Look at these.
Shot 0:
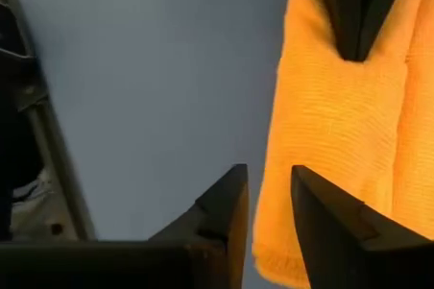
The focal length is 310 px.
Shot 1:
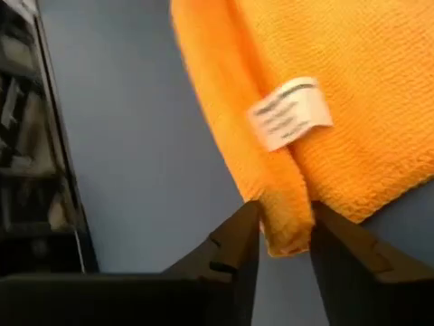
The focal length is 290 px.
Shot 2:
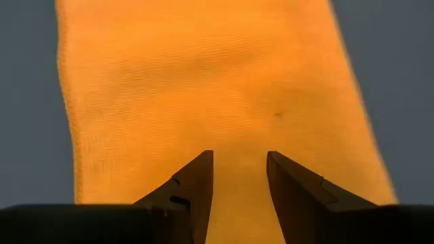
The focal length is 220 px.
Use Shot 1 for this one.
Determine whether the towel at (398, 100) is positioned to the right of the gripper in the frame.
Yep
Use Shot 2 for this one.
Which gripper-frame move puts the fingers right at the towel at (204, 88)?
Left: 18 millimeters, up: 29 millimeters, forward: 31 millimeters
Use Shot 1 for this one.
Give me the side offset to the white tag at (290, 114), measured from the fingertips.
Right: 3 millimeters
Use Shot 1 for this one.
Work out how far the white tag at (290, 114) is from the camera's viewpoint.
106 millimeters
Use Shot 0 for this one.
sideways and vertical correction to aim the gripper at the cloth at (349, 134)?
Right: 34 millimeters, up: 9 millimeters
